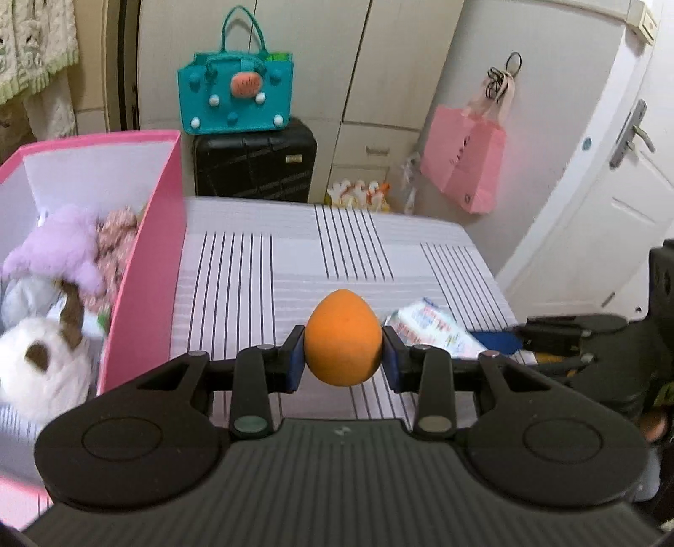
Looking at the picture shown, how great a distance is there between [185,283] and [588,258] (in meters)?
1.176

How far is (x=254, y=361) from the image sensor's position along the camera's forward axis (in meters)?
0.097

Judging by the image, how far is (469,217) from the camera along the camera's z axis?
0.936 metres

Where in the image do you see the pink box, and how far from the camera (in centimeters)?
(156, 236), 18.4 centimeters

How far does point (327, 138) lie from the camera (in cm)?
107.6

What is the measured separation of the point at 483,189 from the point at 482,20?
631 mm

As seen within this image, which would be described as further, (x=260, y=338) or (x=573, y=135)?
(x=573, y=135)

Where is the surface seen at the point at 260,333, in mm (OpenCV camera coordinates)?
(-65, 60, 247)

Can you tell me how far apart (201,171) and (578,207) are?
103.9cm

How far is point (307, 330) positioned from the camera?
0.139 metres

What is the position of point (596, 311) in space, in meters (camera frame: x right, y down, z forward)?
(1.314, 0.268, 1.194)

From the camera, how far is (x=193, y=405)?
6.6 centimetres

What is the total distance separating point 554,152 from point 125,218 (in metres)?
0.844

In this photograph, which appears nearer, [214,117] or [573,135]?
[573,135]

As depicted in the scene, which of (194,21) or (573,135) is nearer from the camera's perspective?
(573,135)

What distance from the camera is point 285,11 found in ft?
2.289

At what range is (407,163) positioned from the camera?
1.174m

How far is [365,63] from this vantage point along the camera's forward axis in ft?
2.944
